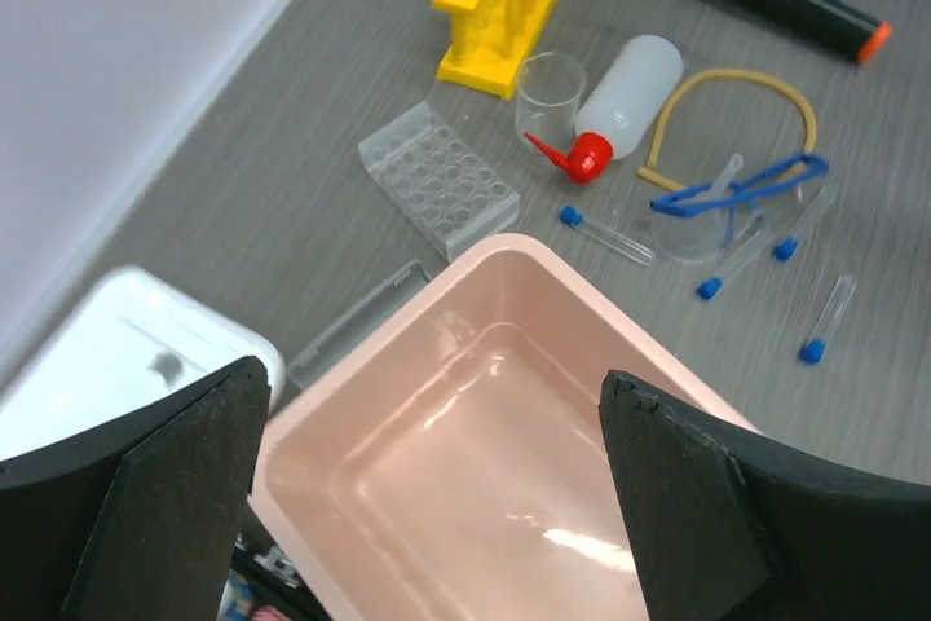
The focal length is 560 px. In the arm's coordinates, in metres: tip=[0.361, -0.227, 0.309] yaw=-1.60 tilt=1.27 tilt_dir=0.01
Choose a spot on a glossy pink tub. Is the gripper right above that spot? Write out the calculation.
Glossy pink tub: pixel (435, 494)
Where the gripper would land: (488, 486)
Error right in the picture ≈ -0.039 m
Error up in the picture ≈ -0.005 m
Picture right, in the arm's axes = (cos(yaw), sin(yaw)) = (cos(-1.60), sin(-1.60)) = (-0.029, -1.000)
Picture up, in the arm's axes = (-sin(yaw), cos(yaw)) = (1.000, -0.029)
Move = error right × picture right + error up × picture up = -0.039 × (-0.029, -1.000) + (-0.005) × (1.000, -0.029) = (-0.004, 0.039) m
Goal = tip + move = (0.361, -0.227) + (-0.004, 0.039) = (0.357, -0.188) m
Distance to move = √((-0.004)² + 0.039²) = 0.039 m
Lined up (within 0.02 m)? 0.039 ≥ 0.02, so no
